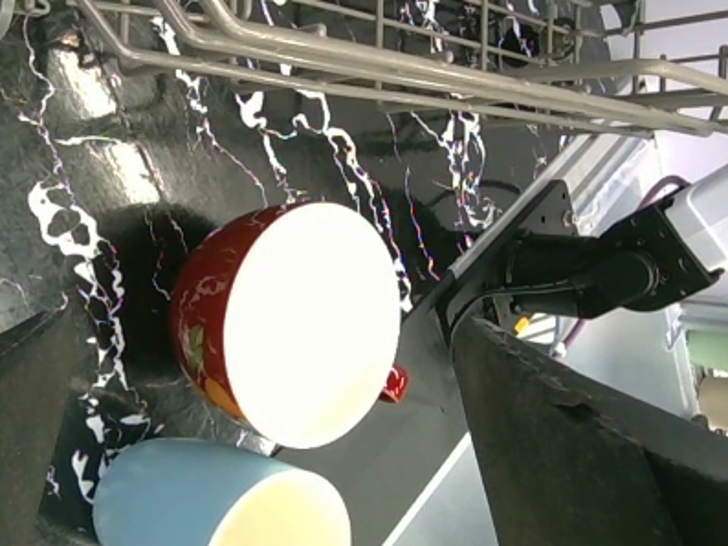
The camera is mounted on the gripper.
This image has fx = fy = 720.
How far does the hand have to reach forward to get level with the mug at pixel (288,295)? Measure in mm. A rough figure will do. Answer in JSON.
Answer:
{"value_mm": 101}
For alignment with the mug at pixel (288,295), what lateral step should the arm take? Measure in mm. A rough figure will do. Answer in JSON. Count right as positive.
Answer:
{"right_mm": 9}
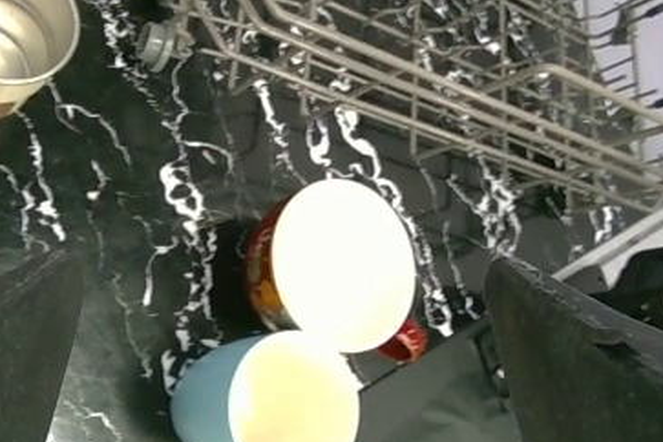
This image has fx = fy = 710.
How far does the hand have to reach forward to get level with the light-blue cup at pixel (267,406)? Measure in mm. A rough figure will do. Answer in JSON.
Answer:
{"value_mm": 88}
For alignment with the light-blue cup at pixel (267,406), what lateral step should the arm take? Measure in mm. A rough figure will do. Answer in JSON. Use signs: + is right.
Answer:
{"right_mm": -14}
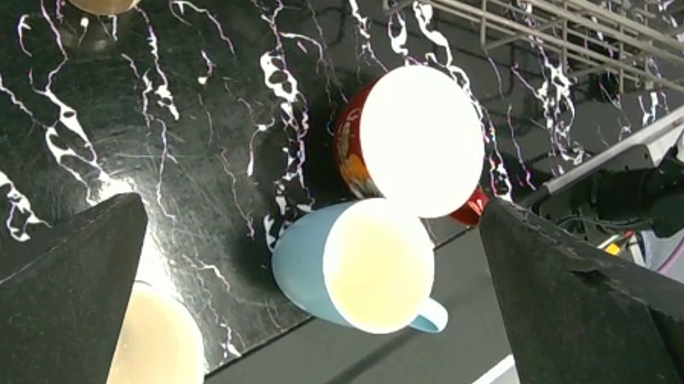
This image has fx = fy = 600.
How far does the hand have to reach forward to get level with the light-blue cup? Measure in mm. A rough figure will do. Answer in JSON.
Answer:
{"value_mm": 103}
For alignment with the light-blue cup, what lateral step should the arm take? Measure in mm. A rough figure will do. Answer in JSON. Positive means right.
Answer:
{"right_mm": 23}
